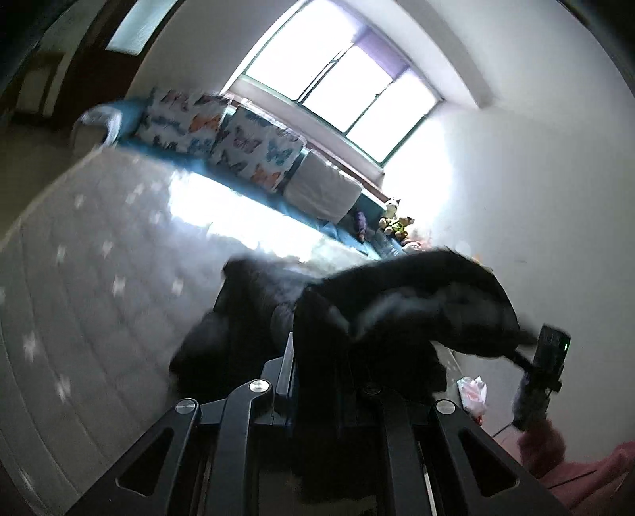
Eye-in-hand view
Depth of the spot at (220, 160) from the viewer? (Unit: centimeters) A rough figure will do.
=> 158 cm
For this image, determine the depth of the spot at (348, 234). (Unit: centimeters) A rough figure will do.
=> 210 cm
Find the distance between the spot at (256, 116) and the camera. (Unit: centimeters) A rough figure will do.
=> 151 cm
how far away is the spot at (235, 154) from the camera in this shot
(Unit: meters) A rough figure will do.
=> 1.59 m
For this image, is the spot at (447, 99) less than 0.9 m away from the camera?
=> nope
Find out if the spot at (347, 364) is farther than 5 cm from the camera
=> yep
